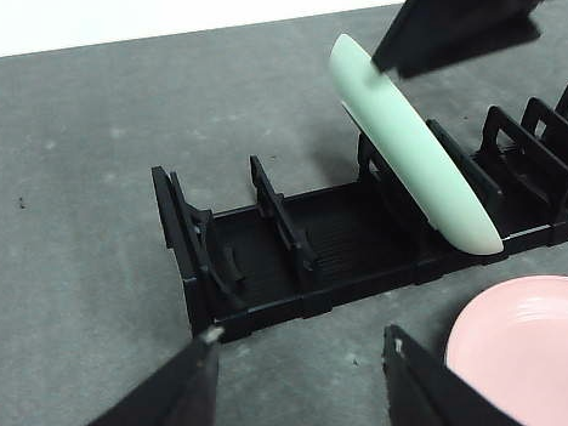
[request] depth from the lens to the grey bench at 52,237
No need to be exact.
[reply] About 47 cm from the camera.
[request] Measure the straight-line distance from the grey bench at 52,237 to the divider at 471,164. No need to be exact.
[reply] The distance is about 35 cm.
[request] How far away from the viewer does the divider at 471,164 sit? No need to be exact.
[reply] Approximately 43 cm.
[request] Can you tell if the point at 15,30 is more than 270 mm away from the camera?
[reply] yep
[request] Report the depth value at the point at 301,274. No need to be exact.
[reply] Somewhere near 39 cm.
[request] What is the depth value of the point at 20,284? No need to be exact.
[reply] Roughly 43 cm.
